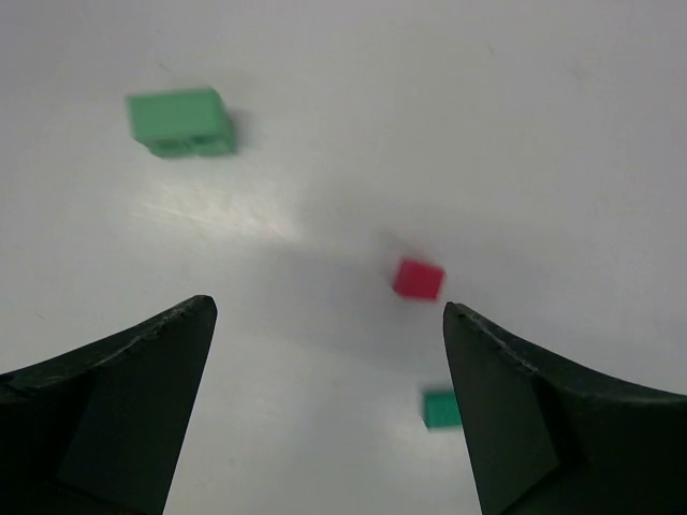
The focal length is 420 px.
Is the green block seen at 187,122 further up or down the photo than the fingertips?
The green block seen at 187,122 is further up in the photo.
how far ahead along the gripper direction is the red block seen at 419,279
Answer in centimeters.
About 13.7 cm.
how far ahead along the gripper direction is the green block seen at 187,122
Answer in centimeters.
About 16.8 cm.
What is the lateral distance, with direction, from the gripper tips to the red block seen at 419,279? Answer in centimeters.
About 7.0 cm to the right.
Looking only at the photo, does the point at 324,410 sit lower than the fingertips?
Yes.
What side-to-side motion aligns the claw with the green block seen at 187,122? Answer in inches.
Something like 3.9 in to the left.
